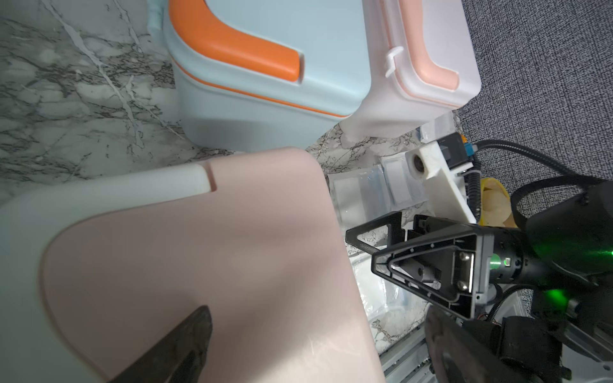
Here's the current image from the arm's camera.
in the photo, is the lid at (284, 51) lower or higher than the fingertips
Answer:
The lid at (284, 51) is higher in the photo.
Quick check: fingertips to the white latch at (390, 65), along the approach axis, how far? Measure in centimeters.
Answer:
Looks like 21.8 centimeters.
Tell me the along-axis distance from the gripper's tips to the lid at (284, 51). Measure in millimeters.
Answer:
About 106 millimeters.
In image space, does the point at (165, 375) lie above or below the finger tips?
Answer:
The point at (165, 375) appears below the finger tips in the picture.
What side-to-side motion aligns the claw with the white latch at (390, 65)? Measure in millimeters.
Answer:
Probably 89 millimeters to the right.
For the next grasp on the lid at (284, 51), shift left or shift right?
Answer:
Left for the lid at (284, 51).
